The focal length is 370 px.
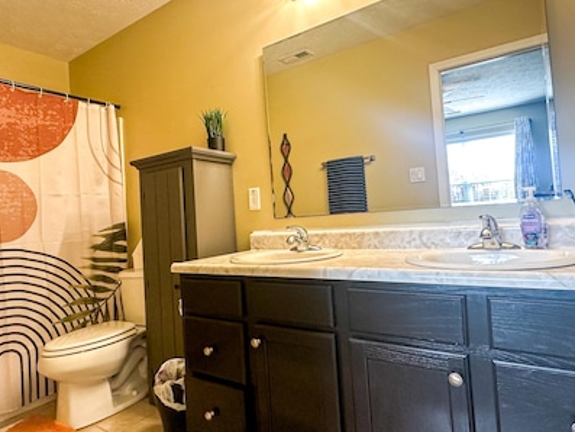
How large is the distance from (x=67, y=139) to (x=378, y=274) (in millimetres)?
2180

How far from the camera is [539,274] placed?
88 centimetres

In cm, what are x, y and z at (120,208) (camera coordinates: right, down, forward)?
(-118, -6, 259)

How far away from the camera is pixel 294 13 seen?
5.99ft

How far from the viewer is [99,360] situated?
6.18 ft

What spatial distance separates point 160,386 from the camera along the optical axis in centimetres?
169

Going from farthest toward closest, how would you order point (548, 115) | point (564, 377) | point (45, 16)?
point (45, 16), point (548, 115), point (564, 377)

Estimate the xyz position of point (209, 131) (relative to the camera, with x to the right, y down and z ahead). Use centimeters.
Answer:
(-44, -48, 206)

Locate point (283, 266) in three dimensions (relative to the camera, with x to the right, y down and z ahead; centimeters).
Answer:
(-2, 17, 130)

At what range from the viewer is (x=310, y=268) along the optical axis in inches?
48.0

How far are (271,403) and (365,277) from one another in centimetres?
61

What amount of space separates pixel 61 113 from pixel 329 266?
2055mm

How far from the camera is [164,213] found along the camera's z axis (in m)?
1.93

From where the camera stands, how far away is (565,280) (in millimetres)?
847

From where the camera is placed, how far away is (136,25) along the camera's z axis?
249cm

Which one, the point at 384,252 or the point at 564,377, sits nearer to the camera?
the point at 564,377

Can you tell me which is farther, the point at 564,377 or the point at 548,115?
the point at 548,115

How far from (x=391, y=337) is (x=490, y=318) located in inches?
10.8

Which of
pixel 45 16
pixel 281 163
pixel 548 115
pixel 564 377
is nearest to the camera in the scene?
pixel 564 377

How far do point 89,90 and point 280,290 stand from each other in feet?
8.21

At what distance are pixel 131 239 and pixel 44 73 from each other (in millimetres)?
1507

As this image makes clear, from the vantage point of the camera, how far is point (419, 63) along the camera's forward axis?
1.51m

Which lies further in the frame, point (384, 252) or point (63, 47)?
point (63, 47)
